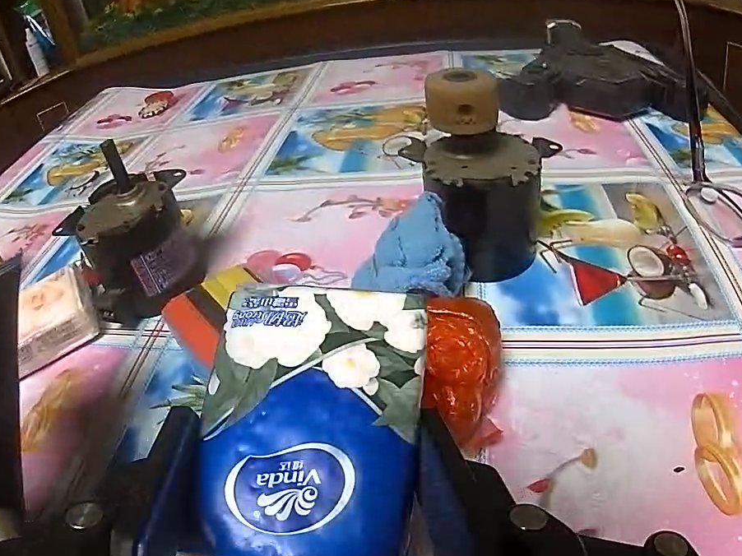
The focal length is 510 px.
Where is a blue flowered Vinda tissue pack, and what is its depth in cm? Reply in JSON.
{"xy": [309, 401], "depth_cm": 11.1}
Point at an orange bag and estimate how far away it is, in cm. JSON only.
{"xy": [461, 368], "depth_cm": 16.3}
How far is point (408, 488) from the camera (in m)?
0.100
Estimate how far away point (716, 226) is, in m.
0.217
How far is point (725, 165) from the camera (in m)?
0.255
